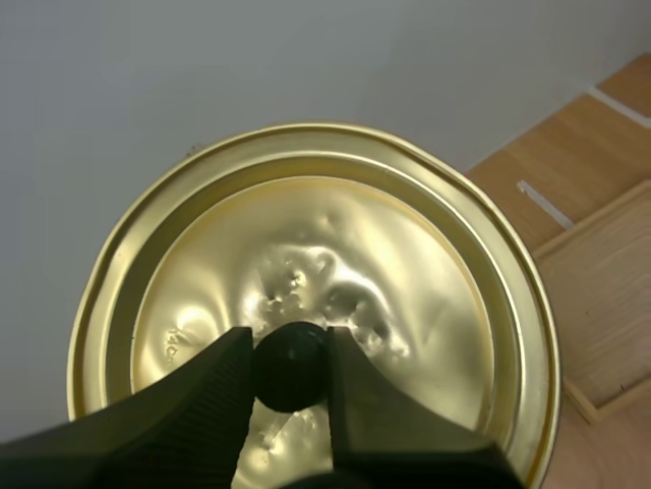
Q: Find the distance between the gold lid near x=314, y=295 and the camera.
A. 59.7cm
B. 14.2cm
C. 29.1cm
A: B
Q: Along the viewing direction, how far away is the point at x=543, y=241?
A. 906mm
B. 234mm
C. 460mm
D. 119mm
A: C
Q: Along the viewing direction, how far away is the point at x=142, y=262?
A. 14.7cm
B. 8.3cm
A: A
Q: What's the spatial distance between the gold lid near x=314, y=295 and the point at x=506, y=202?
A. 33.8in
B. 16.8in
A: B
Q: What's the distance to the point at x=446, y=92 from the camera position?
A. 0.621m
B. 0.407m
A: B
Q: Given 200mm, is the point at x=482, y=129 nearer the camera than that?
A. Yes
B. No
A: B
